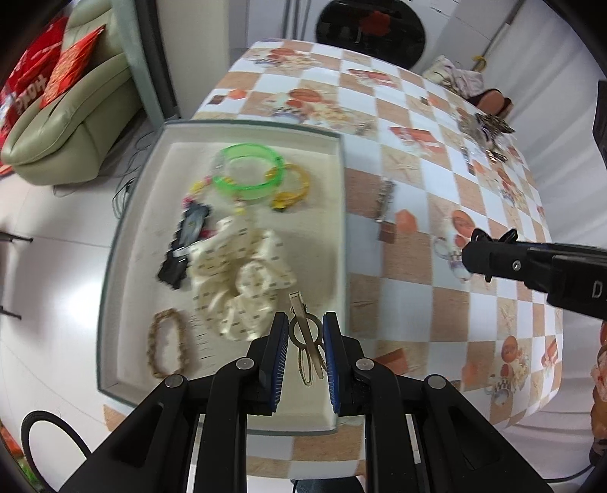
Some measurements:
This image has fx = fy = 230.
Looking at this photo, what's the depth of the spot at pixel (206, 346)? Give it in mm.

178 mm.

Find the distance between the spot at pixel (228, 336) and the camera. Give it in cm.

18 cm.

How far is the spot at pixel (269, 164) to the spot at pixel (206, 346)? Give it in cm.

20 cm.

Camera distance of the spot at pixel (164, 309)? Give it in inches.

7 in.

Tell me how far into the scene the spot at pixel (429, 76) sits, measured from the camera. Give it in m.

0.65 m.

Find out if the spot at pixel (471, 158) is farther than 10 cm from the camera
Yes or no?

Yes.

